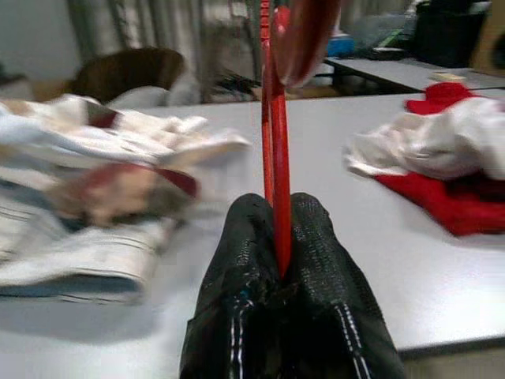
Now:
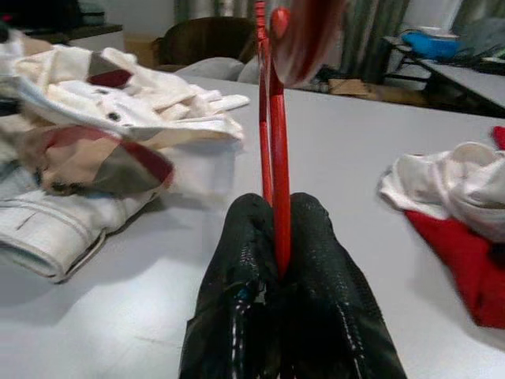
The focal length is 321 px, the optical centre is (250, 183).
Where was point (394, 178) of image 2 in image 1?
[356, 153]
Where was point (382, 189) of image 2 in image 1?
[350, 164]
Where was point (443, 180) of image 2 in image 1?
[394, 146]
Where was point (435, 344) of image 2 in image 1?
[436, 257]
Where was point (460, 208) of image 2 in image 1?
[415, 162]
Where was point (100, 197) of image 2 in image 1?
[149, 221]
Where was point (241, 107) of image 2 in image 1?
[205, 126]
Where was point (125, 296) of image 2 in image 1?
hidden
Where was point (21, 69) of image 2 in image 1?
[46, 125]
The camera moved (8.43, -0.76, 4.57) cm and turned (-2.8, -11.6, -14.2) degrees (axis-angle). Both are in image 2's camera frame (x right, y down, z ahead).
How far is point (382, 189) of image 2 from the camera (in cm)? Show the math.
In image 1: (350, 164)
Lens distortion: small
Corrected for the turn = (350, 164) rotated by (2.8, 11.6, 14.2) degrees = (431, 182)
Shift in x = 431 - 382 = 49 px
Pixels from centre = 431 - 250 = 181 px
Depth = (focal length · move right - pixels from centre · move ahead) / shift = (321 · 8.43 - 181 · 4.57) / 49 = (2706.03 - 827.17) / 49 = 1878.86 / 49 = 38.3 cm
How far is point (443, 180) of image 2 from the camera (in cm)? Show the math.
In image 1: (394, 146)
Lens distortion: small
Corrected for the turn = (394, 146) rotated by (2.8, 11.6, 14.2) degrees = (489, 175)
Shift in x = 489 - 443 = 46 px
Pixels from centre = 489 - 250 = 239 px
Depth = (focal length · move right - pixels from centre · move ahead) / shift = (321 · 8.43 - 239 · 4.57) / 46 = (2706.03 - 1092.23) / 46 = 1613.8 / 46 = 35.1 cm
